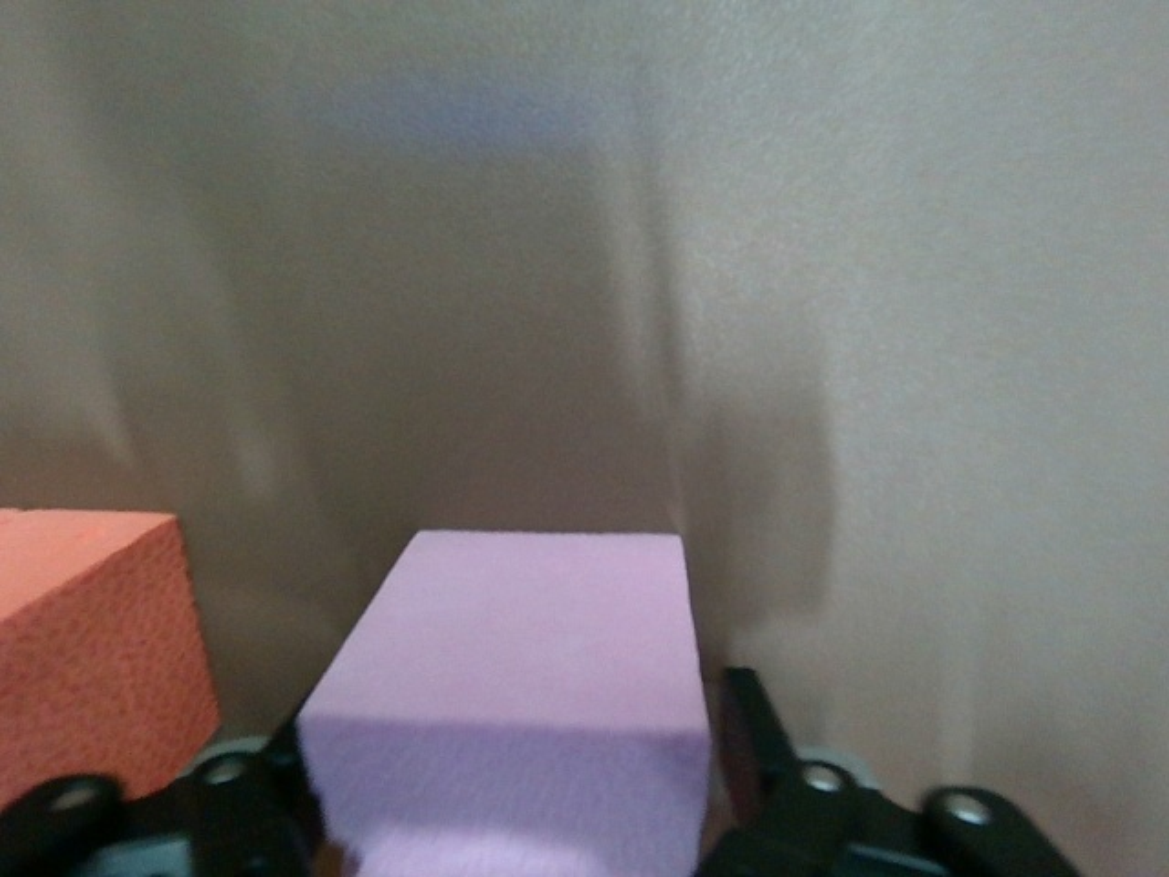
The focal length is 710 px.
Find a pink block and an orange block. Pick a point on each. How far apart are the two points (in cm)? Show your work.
Pink block: at (505, 720), depth ~ 10.3 cm
Orange block: at (106, 693), depth ~ 14.3 cm
Offset in the image plane ~ 8.6 cm
Depth offset = 14.3 - 10.3 = 4.0 cm
Straight-line distance = sqrt(offset in the image plane**2 + depth offset**2) = sqrt(8.6**2 + 4.0**2) = 9.5 cm
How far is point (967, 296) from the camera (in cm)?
13.4
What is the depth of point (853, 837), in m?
0.095
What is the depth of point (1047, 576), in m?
0.150
